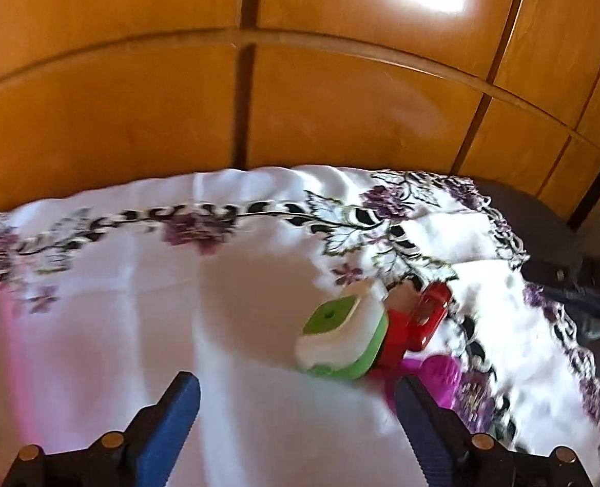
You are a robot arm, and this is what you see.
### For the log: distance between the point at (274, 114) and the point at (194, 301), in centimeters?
26.0 cm

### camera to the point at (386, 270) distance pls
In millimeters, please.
278 mm

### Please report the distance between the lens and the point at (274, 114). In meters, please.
0.373 m

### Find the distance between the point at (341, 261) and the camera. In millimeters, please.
277 mm

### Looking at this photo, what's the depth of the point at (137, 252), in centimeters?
24.4 cm

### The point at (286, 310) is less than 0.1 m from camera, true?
no

